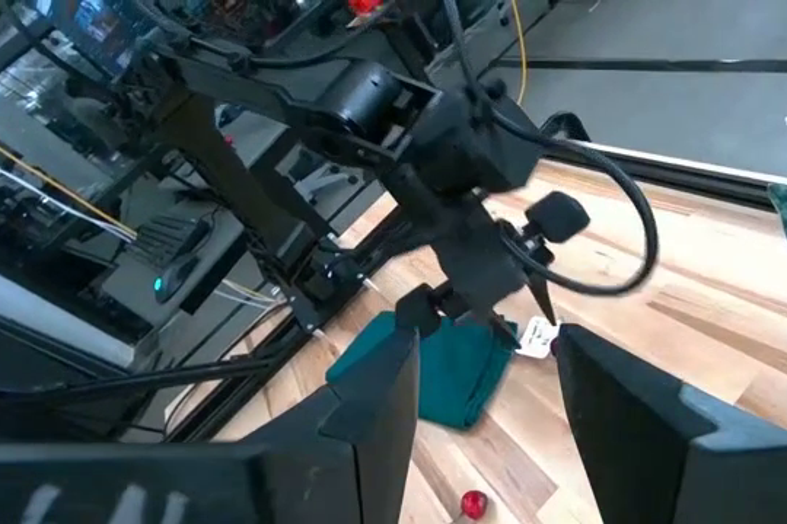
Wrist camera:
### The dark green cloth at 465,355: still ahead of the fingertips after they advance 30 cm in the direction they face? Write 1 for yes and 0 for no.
1

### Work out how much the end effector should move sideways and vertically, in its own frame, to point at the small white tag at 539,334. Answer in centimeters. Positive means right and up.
(8.2, -19.1)

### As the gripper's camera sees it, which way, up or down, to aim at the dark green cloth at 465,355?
down

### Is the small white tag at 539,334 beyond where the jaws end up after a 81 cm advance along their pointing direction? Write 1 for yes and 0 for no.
0

